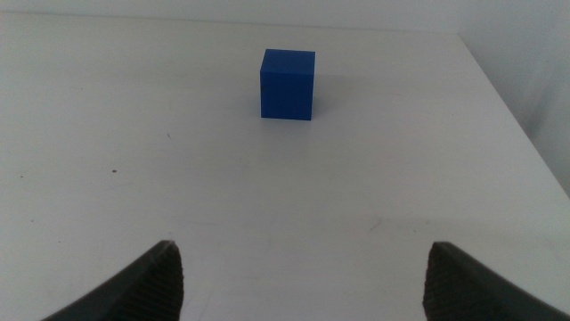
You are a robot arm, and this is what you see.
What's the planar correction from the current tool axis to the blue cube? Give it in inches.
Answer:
left by 0.2 in; up by 0.2 in
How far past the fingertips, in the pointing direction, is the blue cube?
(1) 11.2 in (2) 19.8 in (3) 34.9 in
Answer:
(1) 11.2 in
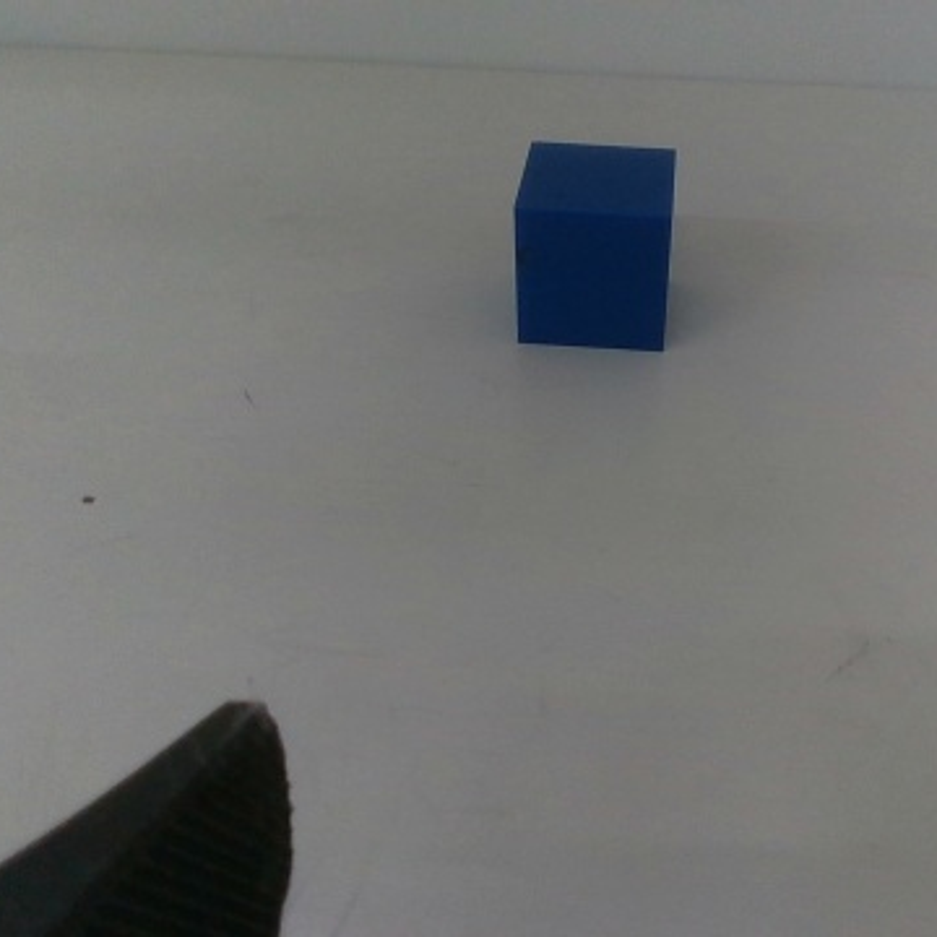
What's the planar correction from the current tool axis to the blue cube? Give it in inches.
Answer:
left by 0.2 in; up by 0.3 in
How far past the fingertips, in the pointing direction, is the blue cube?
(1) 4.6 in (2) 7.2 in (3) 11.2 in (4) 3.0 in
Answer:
(3) 11.2 in
